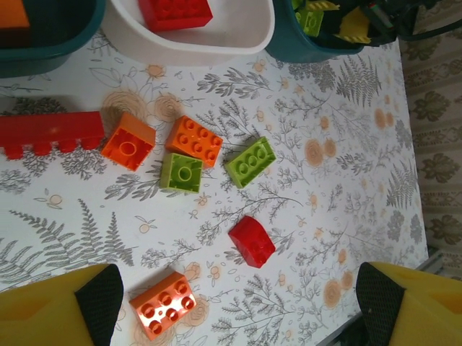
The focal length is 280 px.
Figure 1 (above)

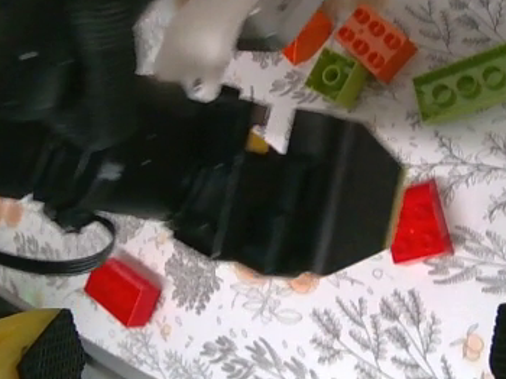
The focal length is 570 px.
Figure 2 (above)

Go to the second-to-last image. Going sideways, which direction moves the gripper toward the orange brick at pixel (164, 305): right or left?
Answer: left
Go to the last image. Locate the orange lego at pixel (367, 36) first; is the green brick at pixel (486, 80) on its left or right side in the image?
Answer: right
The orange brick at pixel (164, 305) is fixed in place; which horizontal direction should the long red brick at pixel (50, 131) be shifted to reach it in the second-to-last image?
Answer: right
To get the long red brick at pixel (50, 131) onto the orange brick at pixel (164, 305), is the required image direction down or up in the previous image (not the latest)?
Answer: down
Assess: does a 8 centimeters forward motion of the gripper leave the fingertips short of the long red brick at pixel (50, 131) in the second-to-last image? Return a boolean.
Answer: true
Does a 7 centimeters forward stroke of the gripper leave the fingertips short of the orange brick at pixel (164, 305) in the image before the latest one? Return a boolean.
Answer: true
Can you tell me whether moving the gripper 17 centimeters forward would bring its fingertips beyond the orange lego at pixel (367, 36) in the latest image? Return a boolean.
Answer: false
